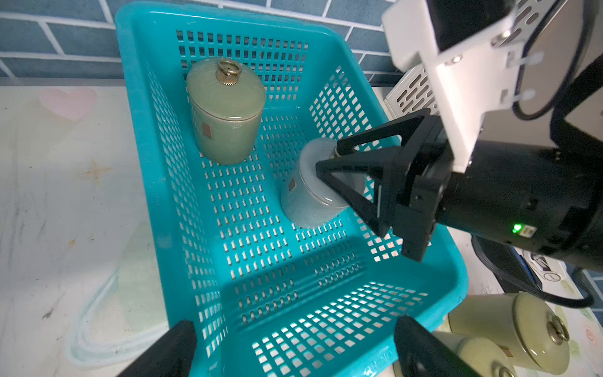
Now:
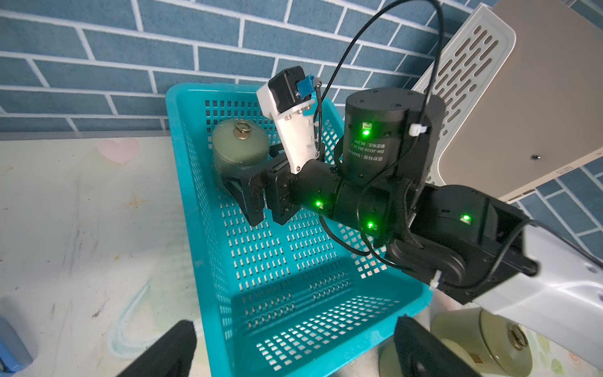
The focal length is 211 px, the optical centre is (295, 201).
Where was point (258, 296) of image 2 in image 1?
[254, 285]
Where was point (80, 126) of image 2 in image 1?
[16, 70]
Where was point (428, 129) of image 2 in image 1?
moved
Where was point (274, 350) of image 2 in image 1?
[274, 357]
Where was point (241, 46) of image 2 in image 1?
out of view
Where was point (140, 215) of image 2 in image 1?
[102, 188]
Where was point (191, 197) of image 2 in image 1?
[154, 163]
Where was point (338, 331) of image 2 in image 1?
[355, 335]
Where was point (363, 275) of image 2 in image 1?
[377, 258]
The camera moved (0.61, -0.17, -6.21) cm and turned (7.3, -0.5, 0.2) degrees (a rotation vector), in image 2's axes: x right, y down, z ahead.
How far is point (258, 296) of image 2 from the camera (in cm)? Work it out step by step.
In image 1: (254, 285)
Lens distortion: small, but non-square pixels can throw off triangulation
Depth ≈ 29.6 cm
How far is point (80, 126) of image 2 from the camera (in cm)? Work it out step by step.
In image 1: (16, 70)
Lens distortion: small, but non-square pixels can throw off triangulation
Depth ≈ 33.9 cm
